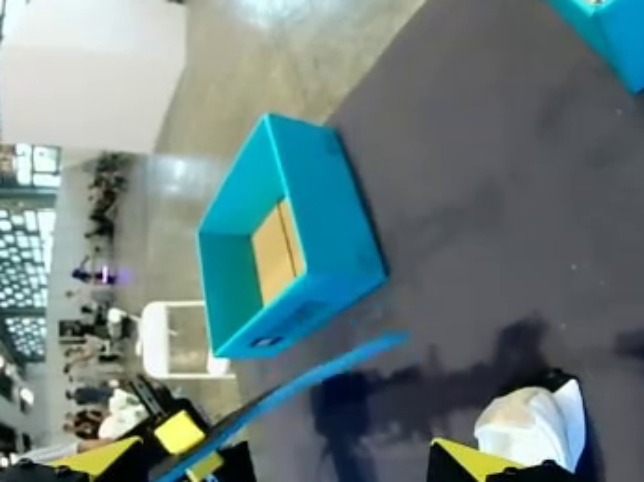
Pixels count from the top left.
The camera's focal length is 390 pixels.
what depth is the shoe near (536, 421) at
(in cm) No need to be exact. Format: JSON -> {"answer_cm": 26}
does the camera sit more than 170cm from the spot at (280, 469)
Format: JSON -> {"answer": false}
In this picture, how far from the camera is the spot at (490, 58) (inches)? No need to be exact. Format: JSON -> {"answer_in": 17}
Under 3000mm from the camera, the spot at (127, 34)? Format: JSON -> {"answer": false}
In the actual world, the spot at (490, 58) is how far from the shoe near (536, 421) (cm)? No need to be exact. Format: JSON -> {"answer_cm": 42}
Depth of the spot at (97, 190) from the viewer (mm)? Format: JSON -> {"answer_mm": 6939}
